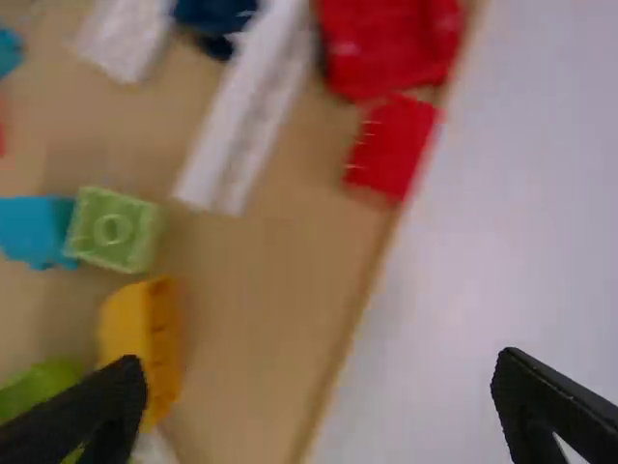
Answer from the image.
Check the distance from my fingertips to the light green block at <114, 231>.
126 millimeters
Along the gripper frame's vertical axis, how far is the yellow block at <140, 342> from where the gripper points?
down by 39 millimeters
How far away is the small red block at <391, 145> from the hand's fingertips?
73 millimeters
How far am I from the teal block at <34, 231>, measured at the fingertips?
150 millimeters
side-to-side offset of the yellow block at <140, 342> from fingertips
left by 76 millimeters
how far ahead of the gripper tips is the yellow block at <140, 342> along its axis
53 millimeters
